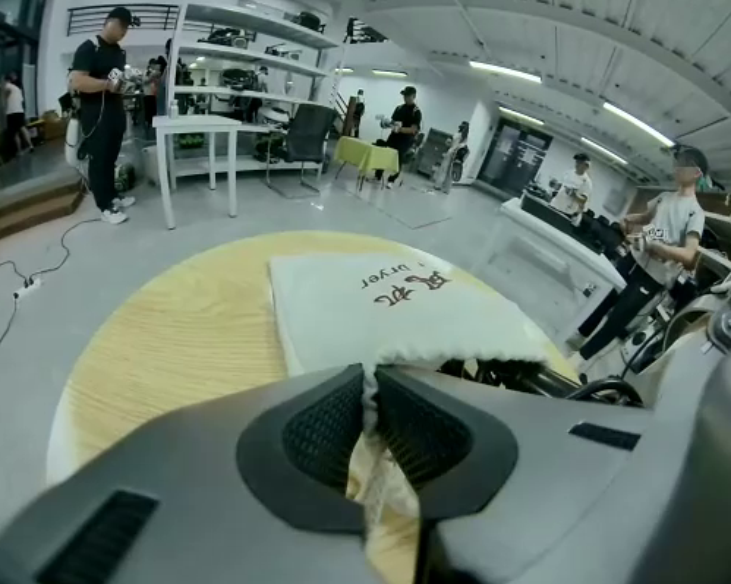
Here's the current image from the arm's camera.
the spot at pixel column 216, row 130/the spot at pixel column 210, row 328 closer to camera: spot at pixel column 210, row 328
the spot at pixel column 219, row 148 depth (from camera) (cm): 244
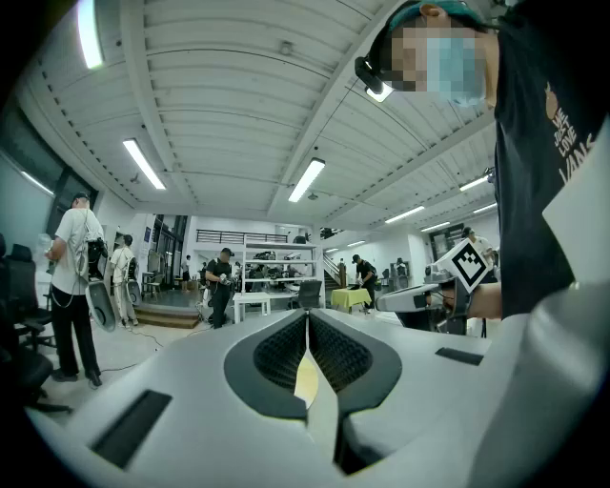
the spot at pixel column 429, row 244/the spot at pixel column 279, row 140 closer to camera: spot at pixel column 279, row 140
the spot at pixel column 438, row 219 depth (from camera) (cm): 463
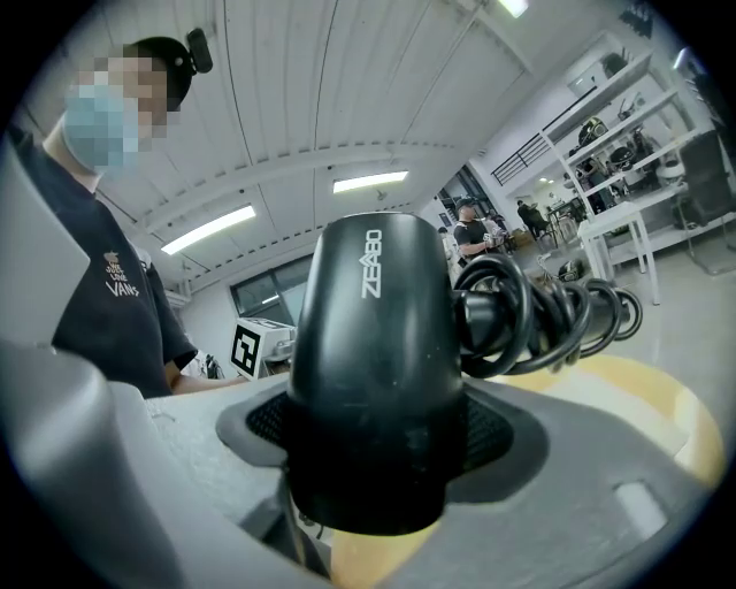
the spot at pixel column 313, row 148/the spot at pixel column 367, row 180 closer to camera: spot at pixel column 313, row 148
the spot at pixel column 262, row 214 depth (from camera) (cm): 230
